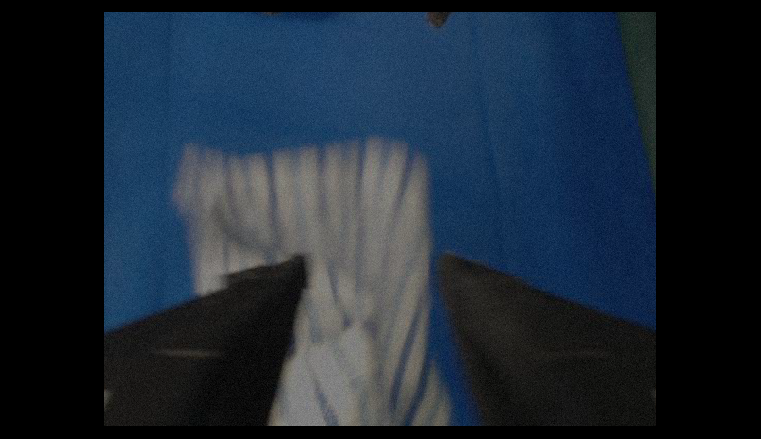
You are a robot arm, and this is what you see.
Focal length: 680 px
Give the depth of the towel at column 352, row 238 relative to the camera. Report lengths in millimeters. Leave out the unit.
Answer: 522
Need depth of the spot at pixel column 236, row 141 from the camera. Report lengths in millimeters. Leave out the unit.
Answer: 529
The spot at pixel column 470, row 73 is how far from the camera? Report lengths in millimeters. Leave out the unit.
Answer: 580
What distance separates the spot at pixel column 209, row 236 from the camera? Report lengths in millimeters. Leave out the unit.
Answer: 507
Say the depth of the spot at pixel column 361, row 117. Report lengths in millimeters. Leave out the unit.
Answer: 552
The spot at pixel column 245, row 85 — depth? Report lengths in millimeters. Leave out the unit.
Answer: 541
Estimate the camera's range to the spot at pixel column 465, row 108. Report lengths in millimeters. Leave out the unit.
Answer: 571
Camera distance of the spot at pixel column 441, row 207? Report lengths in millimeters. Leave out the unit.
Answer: 548
